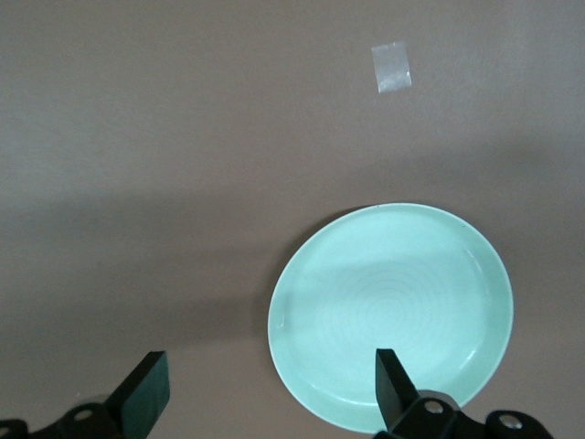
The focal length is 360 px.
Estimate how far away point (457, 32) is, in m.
0.242
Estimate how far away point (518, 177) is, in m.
0.264
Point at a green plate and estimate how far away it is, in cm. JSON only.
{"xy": [403, 278], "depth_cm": 27.2}
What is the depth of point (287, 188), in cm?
25.6
